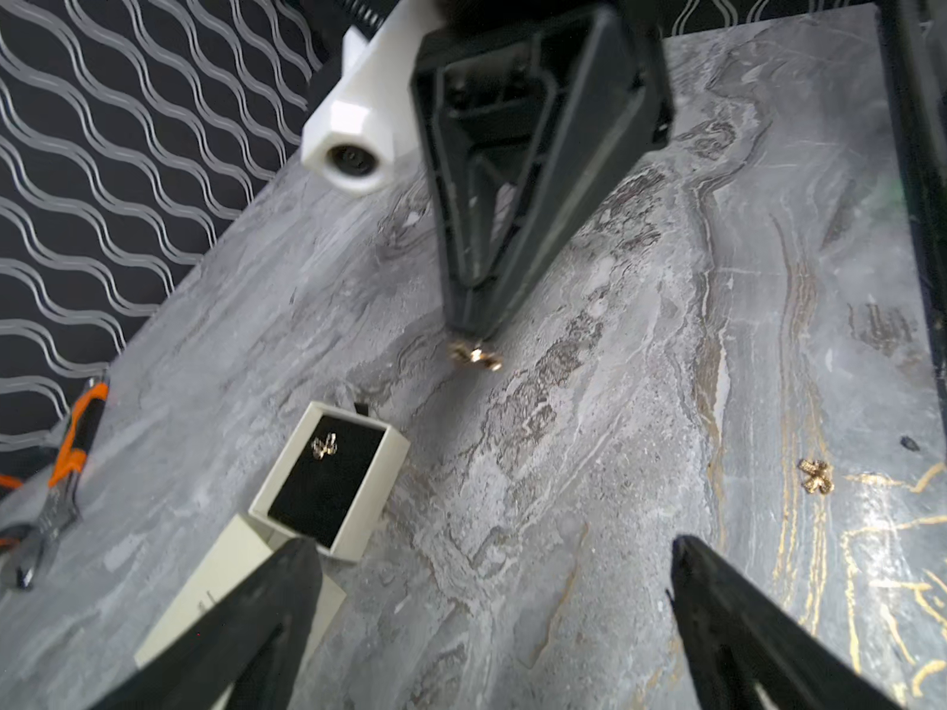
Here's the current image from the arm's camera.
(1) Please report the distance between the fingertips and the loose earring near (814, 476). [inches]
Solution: roughly 7.6 inches
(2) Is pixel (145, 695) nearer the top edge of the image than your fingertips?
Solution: no
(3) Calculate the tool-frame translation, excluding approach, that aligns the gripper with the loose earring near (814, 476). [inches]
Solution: right 6.3 inches / down 2.4 inches
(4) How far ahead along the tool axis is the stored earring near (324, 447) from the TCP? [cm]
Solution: roughly 15.0 centimeters
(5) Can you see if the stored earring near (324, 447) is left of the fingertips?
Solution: yes
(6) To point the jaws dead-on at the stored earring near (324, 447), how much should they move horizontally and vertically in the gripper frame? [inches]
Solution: left 4.6 inches / down 3.9 inches
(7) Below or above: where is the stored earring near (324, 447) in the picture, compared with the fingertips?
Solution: above
